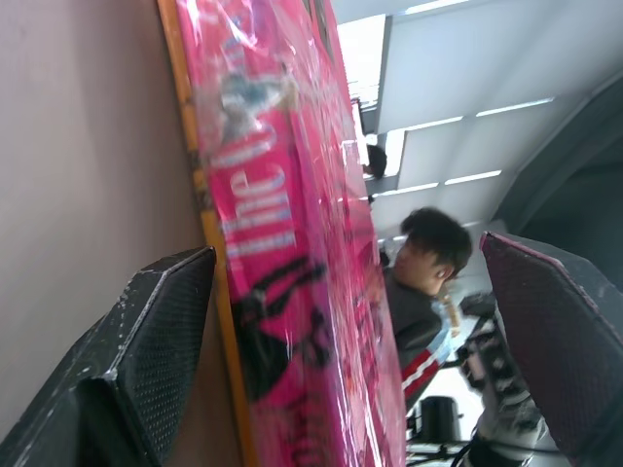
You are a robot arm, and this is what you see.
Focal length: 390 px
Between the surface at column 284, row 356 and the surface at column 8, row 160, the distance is 6.7 centimetres.
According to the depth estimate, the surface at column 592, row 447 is 6.3 centimetres from the camera.
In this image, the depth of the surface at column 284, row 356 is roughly 8.5 centimetres.
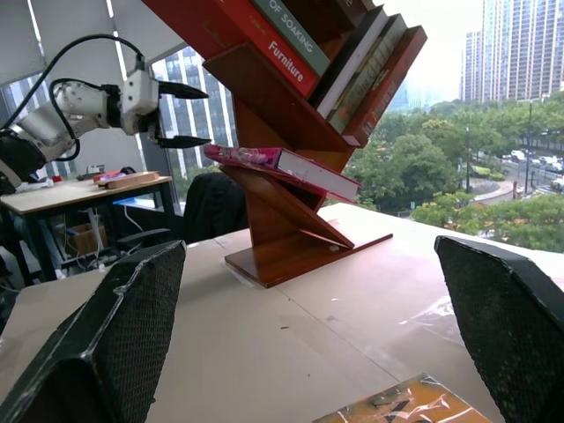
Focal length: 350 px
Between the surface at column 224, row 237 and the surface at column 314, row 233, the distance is 21.2 centimetres.
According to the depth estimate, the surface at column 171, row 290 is 9.0 centimetres from the camera.
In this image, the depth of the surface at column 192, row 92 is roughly 55.5 centimetres.
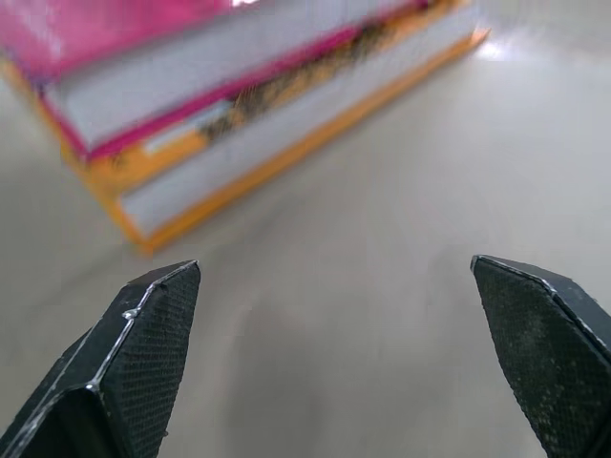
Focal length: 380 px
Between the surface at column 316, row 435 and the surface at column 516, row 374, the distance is 5.2 centimetres.
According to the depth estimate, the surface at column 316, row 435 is 9.8 centimetres from the camera.
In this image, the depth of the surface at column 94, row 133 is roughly 11.7 centimetres.
